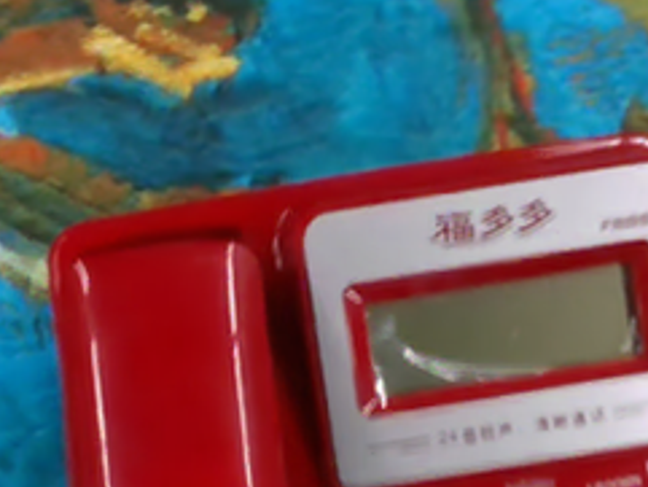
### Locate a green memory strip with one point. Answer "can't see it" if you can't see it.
can't see it

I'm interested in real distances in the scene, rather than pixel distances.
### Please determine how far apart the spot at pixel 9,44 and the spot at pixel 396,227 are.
~146 mm

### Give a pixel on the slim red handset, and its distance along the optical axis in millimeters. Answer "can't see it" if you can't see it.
173,453, 266 mm

